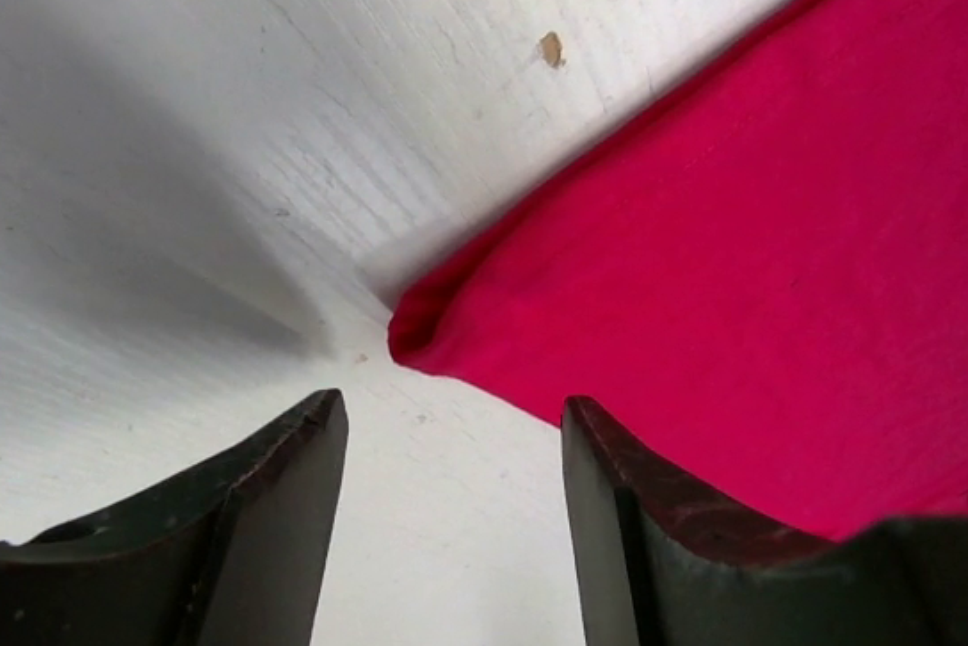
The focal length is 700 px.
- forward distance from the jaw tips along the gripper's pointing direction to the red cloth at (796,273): 55 mm
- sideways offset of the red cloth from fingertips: Right 95 mm
